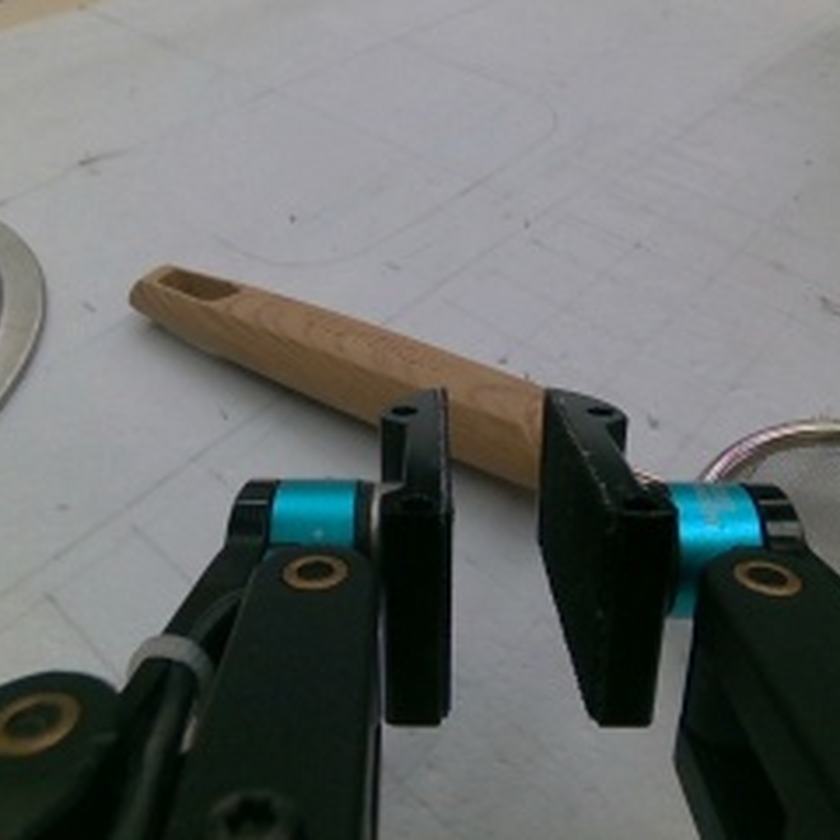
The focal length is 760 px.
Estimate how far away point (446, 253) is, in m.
0.22
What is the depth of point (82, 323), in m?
0.19
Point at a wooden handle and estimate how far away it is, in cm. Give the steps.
Position in the image: (334, 358)
Edge pixels: (326, 405), (360, 324)
Apparent size = sqrt((360 - 326)^2 + (405 - 324)^2) = 88 px
Physical size: about 1.9 cm
Distance from the camera = focal length * physical size / apparent size = 760 * 1.9 / 88 = 16.4 cm
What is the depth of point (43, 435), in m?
0.17
